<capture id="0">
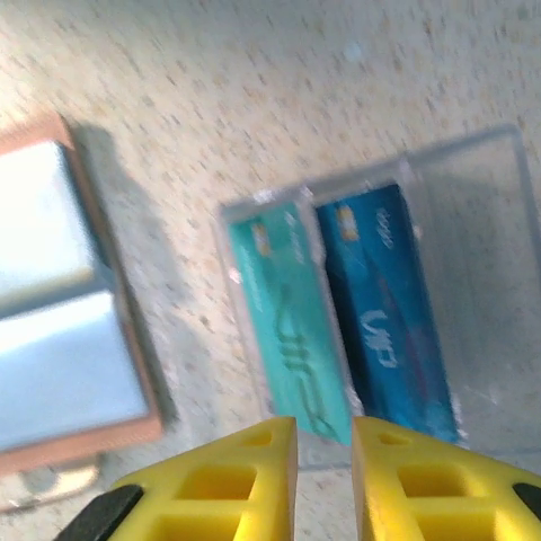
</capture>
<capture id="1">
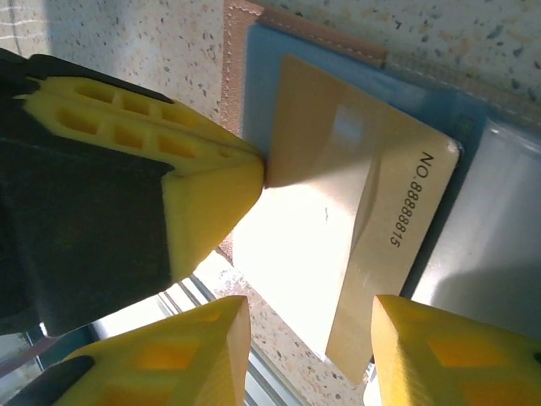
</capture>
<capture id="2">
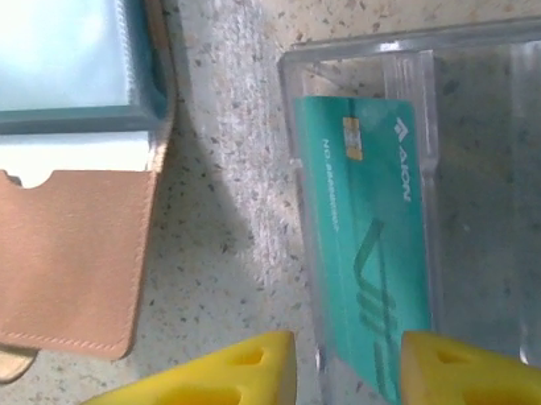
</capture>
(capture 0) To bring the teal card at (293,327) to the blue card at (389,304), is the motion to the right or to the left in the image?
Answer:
right
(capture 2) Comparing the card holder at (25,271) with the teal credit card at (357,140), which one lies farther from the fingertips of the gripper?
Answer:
the card holder
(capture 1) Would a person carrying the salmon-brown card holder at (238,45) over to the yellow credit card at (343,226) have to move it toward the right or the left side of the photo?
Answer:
right
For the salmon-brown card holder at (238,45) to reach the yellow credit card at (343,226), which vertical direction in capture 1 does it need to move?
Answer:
down
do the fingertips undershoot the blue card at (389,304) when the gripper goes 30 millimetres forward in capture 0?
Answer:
yes
